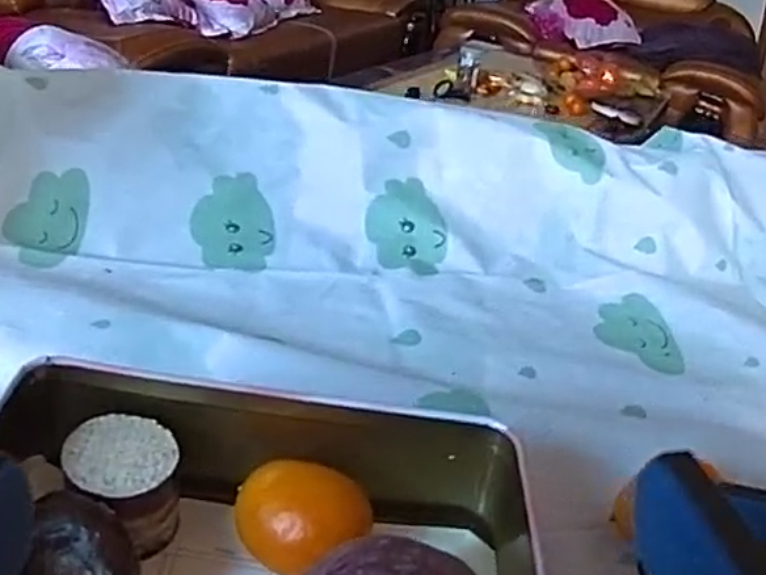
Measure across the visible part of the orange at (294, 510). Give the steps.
Actual size ≈ 3.6 cm
Edge pixels: (242, 544), (349, 477)
Apparent size = √((349 - 242)² + (544 - 477)²) = 126 px
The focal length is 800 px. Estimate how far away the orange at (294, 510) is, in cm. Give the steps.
Depth = focal length × actual size / apparent size = 800 × 3.6 / 126 = 22.9 cm
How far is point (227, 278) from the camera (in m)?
0.381
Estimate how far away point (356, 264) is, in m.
0.406
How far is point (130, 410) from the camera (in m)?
0.237
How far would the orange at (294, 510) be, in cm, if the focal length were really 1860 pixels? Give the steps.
Depth = focal length × actual size / apparent size = 1860 × 3.6 / 126 = 53.1 cm
